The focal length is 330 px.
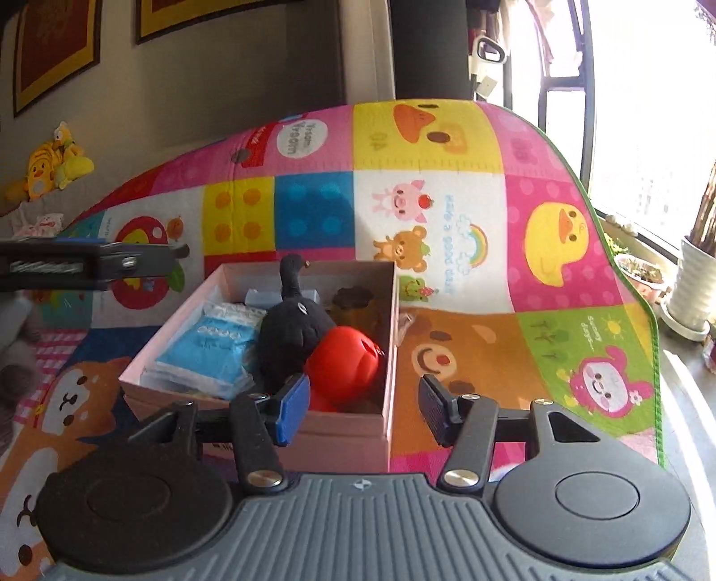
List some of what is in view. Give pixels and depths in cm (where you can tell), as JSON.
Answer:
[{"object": "white plant pot", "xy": [694, 286]}, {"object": "red round toy", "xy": [345, 357], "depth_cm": 20.7}, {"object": "pink checked cloth", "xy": [53, 353]}, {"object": "black plush toy", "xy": [291, 331], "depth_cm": 24.6}, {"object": "colourful cartoon play mat", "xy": [492, 224], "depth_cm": 40.8}, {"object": "pink cardboard box", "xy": [345, 439], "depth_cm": 18.2}]

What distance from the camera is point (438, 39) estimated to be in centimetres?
70.9

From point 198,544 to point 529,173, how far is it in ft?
1.628

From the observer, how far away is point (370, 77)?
547 mm

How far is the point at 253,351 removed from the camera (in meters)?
0.245

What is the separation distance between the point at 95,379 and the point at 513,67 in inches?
148.40

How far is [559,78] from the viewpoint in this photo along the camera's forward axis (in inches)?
74.41

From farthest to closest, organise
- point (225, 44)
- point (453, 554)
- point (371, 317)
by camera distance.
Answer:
1. point (225, 44)
2. point (371, 317)
3. point (453, 554)

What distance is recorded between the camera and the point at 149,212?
1.304 ft

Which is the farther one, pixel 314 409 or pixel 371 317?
pixel 371 317

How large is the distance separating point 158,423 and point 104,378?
33.1 centimetres

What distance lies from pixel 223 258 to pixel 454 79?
83.9 centimetres

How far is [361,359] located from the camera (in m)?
0.207

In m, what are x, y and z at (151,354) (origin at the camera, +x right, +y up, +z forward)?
(-0.175, -0.043, 0.235)

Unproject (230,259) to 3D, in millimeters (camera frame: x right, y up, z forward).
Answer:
(-171, 55, 406)

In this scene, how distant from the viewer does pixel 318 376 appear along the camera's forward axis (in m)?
0.206

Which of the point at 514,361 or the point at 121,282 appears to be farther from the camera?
the point at 121,282

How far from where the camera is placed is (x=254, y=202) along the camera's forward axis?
0.398m
